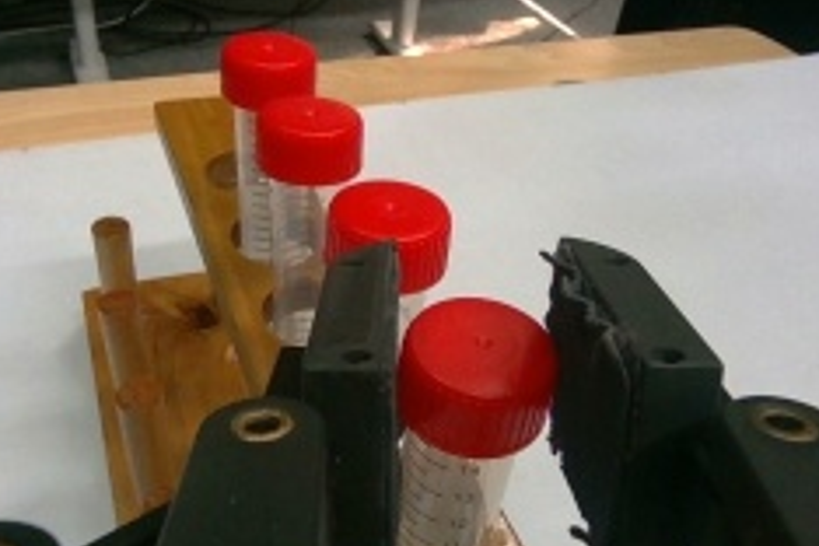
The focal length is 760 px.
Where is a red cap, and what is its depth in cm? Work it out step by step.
Pixel: (474, 376)
Edges: (477, 299), (477, 456)
Span in pixels = 456 - 299 = 157 px
Physical span ~ 2.0 cm
Depth = focal length * physical span / span in pixels = 760 * 2.0 / 157 = 9.7 cm
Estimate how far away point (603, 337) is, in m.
0.080
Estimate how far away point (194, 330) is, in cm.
26.0
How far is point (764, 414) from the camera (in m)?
0.072
